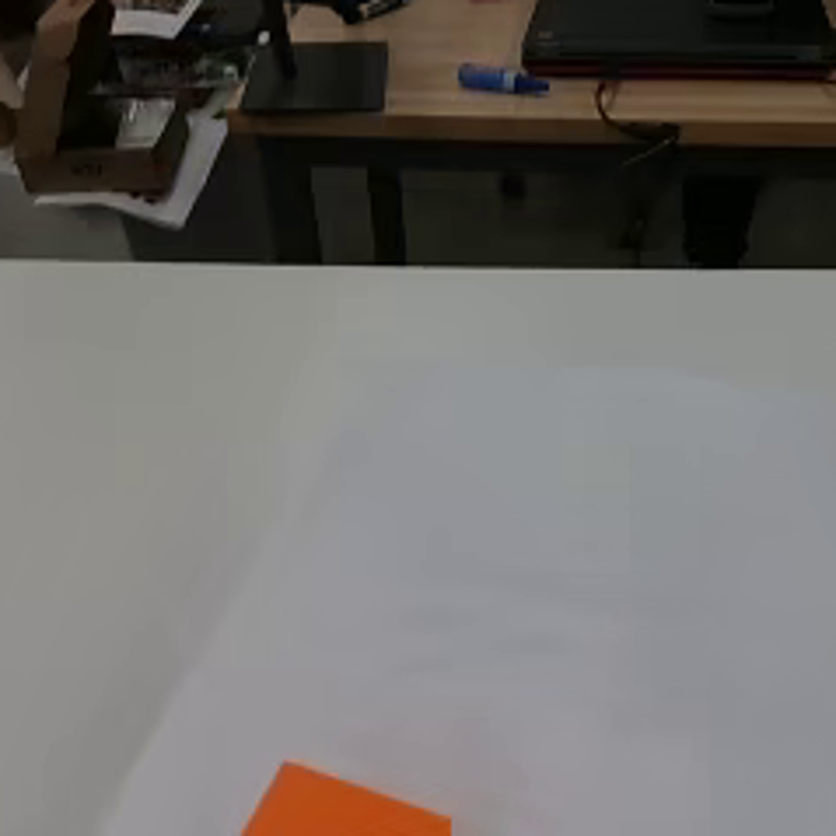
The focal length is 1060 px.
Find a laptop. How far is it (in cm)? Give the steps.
Position in the image: (582, 36)
Edges: (526, 36), (834, 36)
Apparent size = 834 − 526 = 308 px
Real size ≈ 35.5 cm
Distance from the camera = focal length × real size ÷ apparent size = 1060 × 35.5 ÷ 308 = 122.2 cm
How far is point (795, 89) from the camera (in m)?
1.21
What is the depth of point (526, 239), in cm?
241.6
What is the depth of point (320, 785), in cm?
23.2
